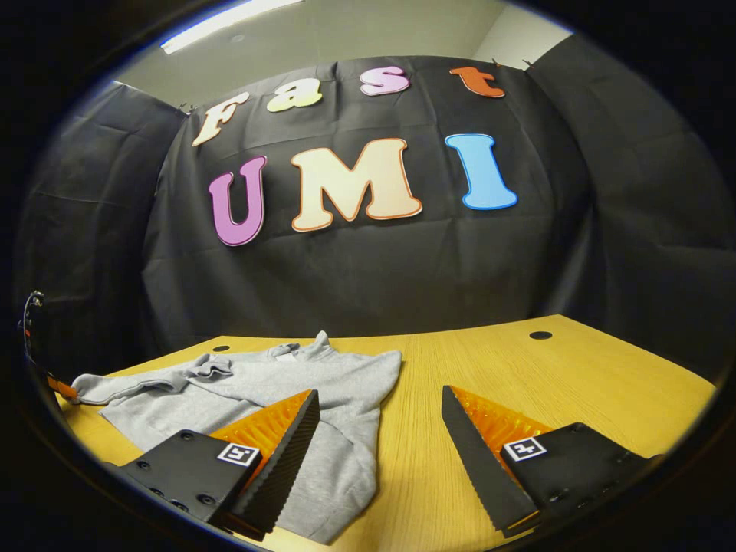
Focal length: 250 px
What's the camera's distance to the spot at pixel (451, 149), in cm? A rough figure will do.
Approximately 60 cm
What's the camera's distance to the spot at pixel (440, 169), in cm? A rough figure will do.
Approximately 61 cm
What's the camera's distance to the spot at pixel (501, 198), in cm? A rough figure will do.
Approximately 58 cm
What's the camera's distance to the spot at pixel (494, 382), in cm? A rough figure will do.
Approximately 30 cm
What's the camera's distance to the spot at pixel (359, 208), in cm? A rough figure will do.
Approximately 66 cm
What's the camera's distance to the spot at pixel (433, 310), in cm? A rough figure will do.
Approximately 63 cm
